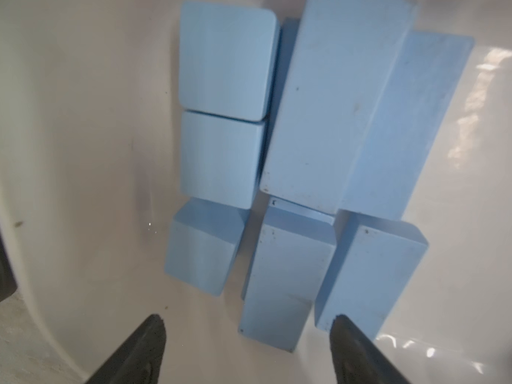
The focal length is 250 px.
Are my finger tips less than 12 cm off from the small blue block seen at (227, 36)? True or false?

true

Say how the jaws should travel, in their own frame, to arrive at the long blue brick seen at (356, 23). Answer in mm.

The gripper should go 29 mm right, 94 mm up and 16 mm forward.

